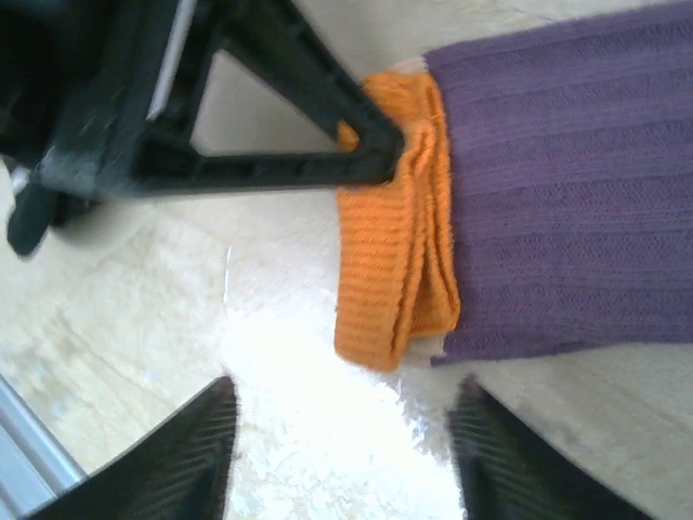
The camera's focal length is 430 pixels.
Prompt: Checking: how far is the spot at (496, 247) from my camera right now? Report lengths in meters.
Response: around 0.125 m

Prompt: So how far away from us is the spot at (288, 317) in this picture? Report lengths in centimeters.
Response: around 15.5 cm

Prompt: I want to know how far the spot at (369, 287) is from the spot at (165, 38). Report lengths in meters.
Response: around 0.076 m

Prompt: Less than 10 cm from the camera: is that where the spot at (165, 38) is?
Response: yep

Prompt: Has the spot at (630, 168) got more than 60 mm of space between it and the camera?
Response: yep

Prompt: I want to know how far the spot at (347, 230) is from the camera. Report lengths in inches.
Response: around 5.1 in

